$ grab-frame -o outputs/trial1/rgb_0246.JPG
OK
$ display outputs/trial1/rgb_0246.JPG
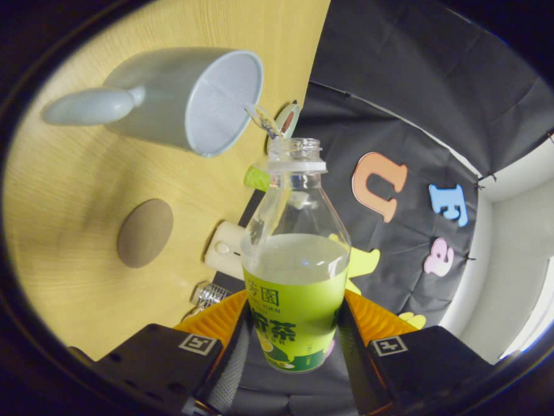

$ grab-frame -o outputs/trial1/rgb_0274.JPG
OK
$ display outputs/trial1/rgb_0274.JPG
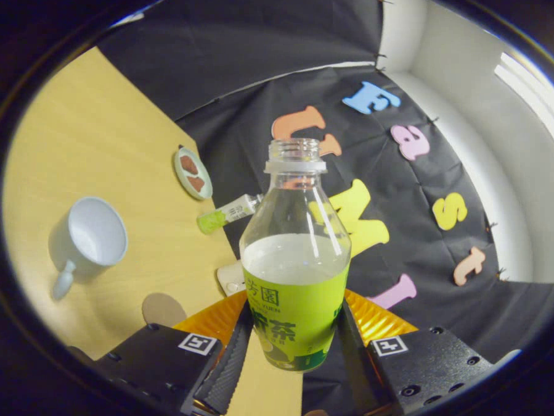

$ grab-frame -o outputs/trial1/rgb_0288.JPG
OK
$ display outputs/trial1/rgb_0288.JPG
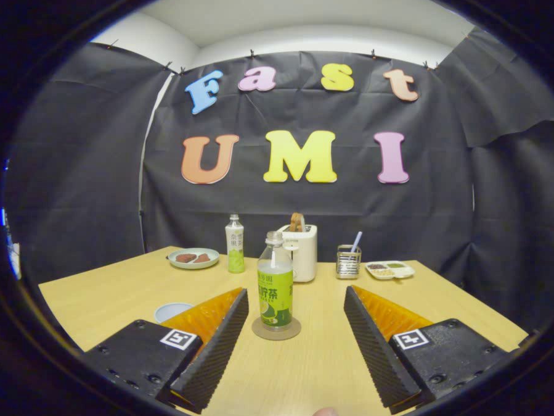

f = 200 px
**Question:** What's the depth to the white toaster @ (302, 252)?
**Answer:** 56.5 cm.

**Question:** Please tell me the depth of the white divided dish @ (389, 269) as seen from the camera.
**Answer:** 55.7 cm.

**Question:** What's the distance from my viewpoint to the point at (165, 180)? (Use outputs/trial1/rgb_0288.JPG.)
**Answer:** 98.9 cm.

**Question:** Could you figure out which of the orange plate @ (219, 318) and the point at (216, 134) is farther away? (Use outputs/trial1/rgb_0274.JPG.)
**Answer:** The point at (216, 134).

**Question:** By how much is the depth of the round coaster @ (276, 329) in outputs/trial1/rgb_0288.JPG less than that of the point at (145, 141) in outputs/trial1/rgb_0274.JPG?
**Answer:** 18.4 cm.

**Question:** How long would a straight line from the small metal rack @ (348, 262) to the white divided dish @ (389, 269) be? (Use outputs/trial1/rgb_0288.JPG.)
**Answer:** 15.5 cm.

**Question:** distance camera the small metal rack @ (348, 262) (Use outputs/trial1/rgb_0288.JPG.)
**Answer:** 57.5 cm.

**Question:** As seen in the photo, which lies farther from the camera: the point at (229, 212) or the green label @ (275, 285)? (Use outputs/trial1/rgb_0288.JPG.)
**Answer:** The point at (229, 212).

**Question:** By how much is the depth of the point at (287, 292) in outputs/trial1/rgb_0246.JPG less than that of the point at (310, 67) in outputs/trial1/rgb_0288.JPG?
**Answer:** 78.6 cm.

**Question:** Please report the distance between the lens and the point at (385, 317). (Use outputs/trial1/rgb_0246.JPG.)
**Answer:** 8.2 cm.

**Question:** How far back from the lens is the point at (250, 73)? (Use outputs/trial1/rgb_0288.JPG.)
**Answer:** 93.5 cm.

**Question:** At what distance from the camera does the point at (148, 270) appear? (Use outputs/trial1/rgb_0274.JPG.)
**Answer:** 29.2 cm.

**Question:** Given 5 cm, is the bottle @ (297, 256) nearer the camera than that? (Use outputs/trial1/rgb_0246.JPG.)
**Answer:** No.

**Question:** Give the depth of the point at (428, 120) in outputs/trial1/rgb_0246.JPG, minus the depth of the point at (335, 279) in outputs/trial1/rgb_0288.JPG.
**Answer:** 18.8 cm.

